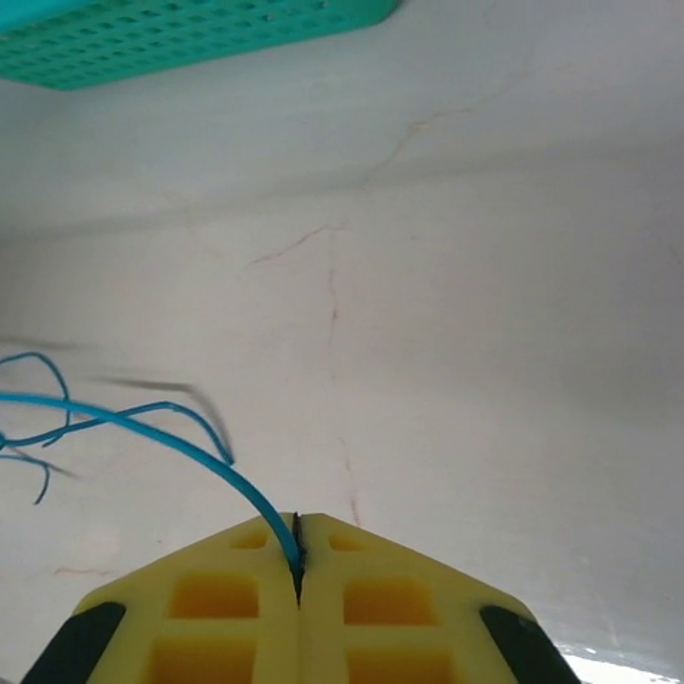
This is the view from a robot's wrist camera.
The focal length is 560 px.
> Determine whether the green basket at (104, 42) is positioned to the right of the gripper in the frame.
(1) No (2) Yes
(1) No
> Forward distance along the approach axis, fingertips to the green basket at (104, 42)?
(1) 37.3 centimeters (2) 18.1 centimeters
(2) 18.1 centimeters
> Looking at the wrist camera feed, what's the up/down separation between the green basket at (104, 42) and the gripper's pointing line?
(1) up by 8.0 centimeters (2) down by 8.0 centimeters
(1) up by 8.0 centimeters
